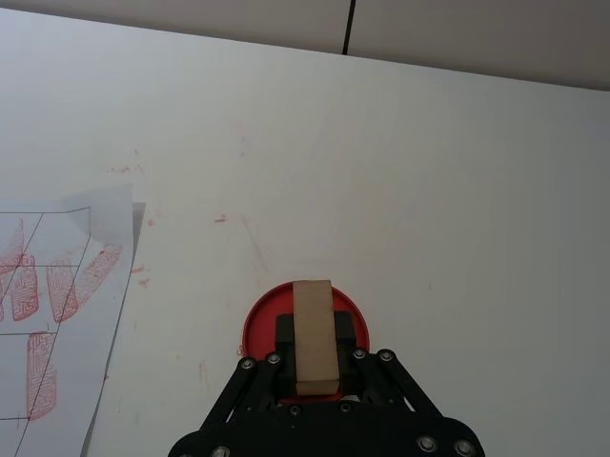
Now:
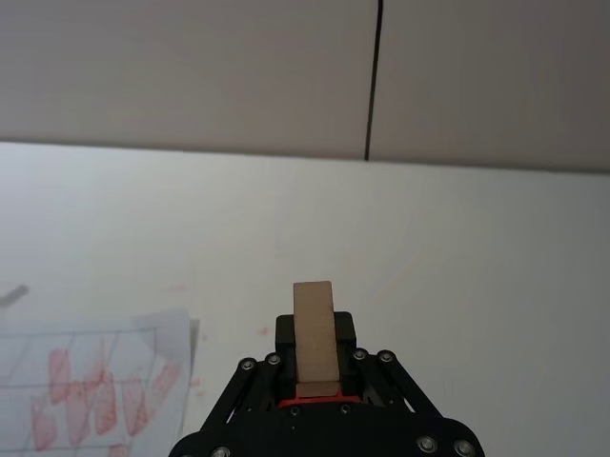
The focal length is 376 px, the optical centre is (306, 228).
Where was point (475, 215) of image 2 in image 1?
[459, 119]
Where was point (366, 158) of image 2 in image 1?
[344, 54]
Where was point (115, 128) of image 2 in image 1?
out of view
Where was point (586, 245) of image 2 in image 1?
[569, 156]
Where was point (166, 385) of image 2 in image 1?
[102, 271]
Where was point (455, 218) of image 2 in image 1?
[437, 120]
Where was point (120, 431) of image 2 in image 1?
[43, 318]
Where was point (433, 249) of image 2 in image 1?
[413, 149]
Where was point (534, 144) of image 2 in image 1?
[526, 50]
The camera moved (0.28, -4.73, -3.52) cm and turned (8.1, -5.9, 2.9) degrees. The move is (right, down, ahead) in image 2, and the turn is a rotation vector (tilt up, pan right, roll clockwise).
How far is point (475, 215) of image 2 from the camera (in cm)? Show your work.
Match in image 1: (459, 119)
Lens distortion: small
Corrected for the turn = (459, 119) rotated by (-8.1, 5.9, -2.9) degrees = (496, 162)
Disparity in y = 162 − 215 = -53 px
Pixels from centre = 162 − 228 = -66 px
Depth = (focal length × move down − pixels from centre × move ahead) ÷ disparity = (376 × (-4.73) − (-66) × (-3.52)) ÷ (-53) = (-1778.48 − 232.32) ÷ (-53) = -2010.8 ÷ (-53) = 37.9 cm
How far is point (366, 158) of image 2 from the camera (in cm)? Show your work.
Match in image 1: (344, 54)
Lens distortion: small
Corrected for the turn = (344, 54) rotated by (-8.1, 5.9, -2.9) degrees = (373, 110)
Disparity in y = 110 − 158 = -48 px
Pixels from centre = 110 − 228 = -118 px
Depth = (focal length × move down − pixels from centre × move ahead) ÷ disparity = (376 × (-4.73) − (-118) × (-3.52)) ÷ (-48) = (-1778.48 − 415.36) ÷ (-48) = -2193.84 ÷ (-48) = 45.7 cm
